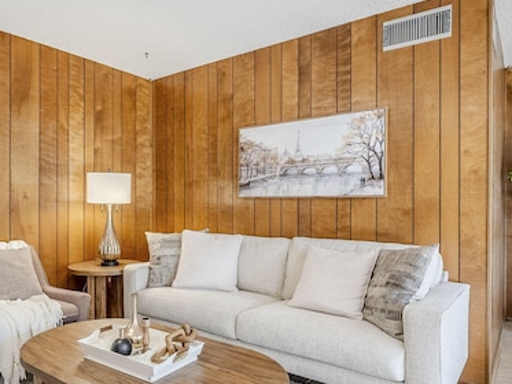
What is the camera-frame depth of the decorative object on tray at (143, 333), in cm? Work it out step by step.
Edges: (144, 316), (144, 352)
Real size across the line of sight ≈ 15.4 cm
Size in pixels = 352 - 316 = 36 px
Focal length ≈ 420 px
Depth = focal length · real size / size in pixels = 420 · 15.4 / 36 = 179.7 cm
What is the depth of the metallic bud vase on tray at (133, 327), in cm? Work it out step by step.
Edges: (131, 295), (142, 353)
Real size across the line of sight ≈ 25.8 cm
Size in pixels = √((142 - 131)² + (353 - 295)²) = 59 px
Depth = focal length · real size / size in pixels = 420 · 25.8 / 59 = 183.7 cm
